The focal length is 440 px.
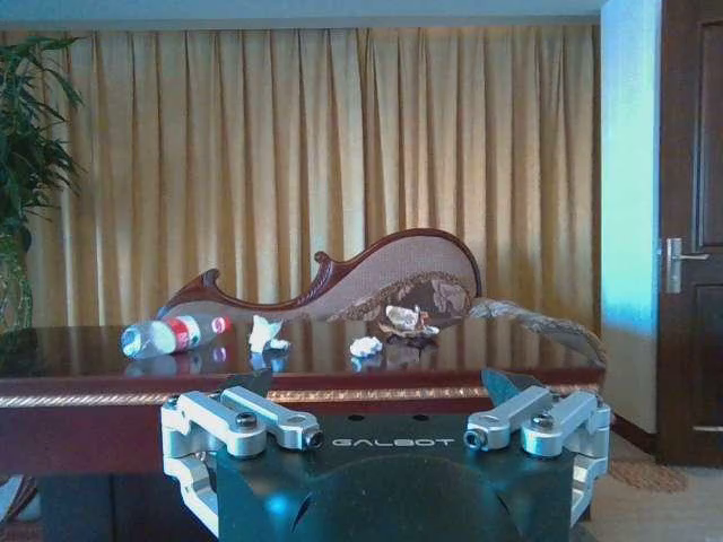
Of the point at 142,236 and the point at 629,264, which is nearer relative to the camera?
the point at 629,264

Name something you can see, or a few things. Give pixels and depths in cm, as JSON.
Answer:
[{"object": "dark door", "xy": [691, 226], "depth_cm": 187.8}]

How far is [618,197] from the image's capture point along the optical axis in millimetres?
2236

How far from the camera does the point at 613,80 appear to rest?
2256mm

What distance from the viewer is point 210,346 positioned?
0.818 metres

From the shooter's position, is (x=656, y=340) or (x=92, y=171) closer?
(x=656, y=340)

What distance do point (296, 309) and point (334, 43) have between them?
169.6 cm

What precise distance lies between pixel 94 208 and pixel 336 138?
5.164ft

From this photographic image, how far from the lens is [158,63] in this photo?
2.710 m

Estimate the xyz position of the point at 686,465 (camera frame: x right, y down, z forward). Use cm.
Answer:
(144.3, 84.2, 192.1)

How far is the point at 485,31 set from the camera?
277.6cm

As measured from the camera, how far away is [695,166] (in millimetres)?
1865

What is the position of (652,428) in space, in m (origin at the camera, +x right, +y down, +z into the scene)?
(1.352, 0.709, 2.005)

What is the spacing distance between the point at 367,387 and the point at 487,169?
2.465 meters

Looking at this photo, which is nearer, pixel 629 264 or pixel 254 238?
pixel 629 264

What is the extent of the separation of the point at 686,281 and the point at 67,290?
3.363 meters

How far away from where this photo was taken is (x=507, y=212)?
2.830m

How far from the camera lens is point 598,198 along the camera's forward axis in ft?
9.264
